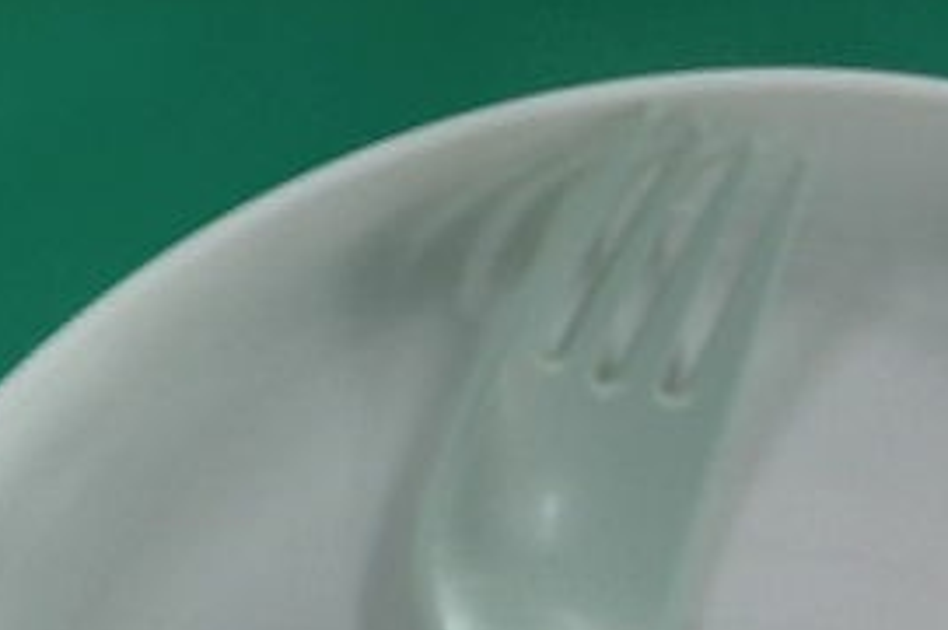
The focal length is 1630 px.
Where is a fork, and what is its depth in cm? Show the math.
Location: (561, 498)
Edges: (414, 539), (673, 613)
Size in the image = √((673 − 414)² + (613 − 539)²) = 269 px
True size ≈ 2.5 cm
Distance = focal length × true size / size in the image = 1630 × 2.5 / 269 = 15.1 cm
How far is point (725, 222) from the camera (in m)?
0.148
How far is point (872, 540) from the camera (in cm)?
15.0
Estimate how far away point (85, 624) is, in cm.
14.6
